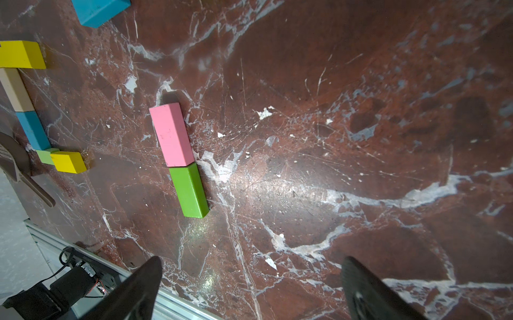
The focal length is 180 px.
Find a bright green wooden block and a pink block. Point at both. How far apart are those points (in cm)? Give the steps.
Bright green wooden block: pixel (186, 179), depth ≈ 19.7 cm
Pink block: pixel (166, 115), depth ≈ 17.7 cm
Gap in the image plane ≈ 6.2 cm
Depth gap = 19.7 - 17.7 = 2.0 cm
Straight-line distance = √(gap in the image plane² + depth gap²) = √(6.2² + 2.0²) = 6.5 cm
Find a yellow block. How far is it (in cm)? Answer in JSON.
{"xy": [68, 161], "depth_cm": 28.4}
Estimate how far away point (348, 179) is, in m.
0.148
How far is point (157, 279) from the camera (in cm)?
9.1
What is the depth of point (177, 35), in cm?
16.1
